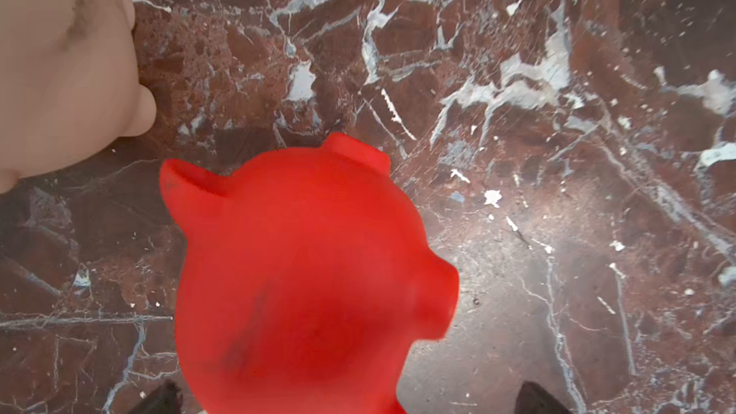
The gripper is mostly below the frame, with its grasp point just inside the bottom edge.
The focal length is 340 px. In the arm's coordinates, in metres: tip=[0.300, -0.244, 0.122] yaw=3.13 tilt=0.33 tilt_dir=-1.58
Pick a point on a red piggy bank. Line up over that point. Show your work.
Red piggy bank: pixel (315, 282)
Spot straight below the gripper: (346, 378)
Gap right in the image ≈ -0.009 m
Gap up in the image ≈ 0.029 m
Image right, in the arm's axes = (cos(yaw), sin(yaw)) = (cos(3.13), sin(3.13)) = (-1.000, 0.012)
Image up, in the arm's axes = (-sin(yaw), cos(yaw)) = (-0.012, -1.000)
Move = gap right × image right + gap up × image up = -0.009 × (-1.000, 0.012) + 0.029 × (-0.012, -1.000) = (0.009, -0.029) m
Target = tip + move = (0.300, -0.244) + (0.009, -0.029) = (0.309, -0.273) m
Length of the move = √(0.009² + (-0.029)²) = 0.030 m
Lined up to begin with (within 0.02 m)? 0.030 ≥ 0.02, so no
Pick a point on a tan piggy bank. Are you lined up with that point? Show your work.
Tan piggy bank: pixel (3, 89)
Spot straight below the gripper: (346, 378)
Gap right in the image ≈ -0.111 m
Gap up in the image ≈ 0.086 m
Image right, in the arm's axes = (cos(yaw), sin(yaw)) = (cos(3.13), sin(3.13)) = (-1.000, 0.012)
Image up, in the arm's axes = (-sin(yaw), cos(yaw)) = (-0.012, -1.000)
Move = gap right × image right + gap up × image up = -0.111 × (-1.000, 0.012) + 0.086 × (-0.012, -1.000) = (0.110, -0.087) m
Target = tip + move = (0.300, -0.244) + (0.110, -0.087) = (0.410, -0.331) m
Length of the move = √(0.110² + (-0.087)²) = 0.140 m
Lined up (within 0.02 m)? 0.140 ≥ 0.02, so no
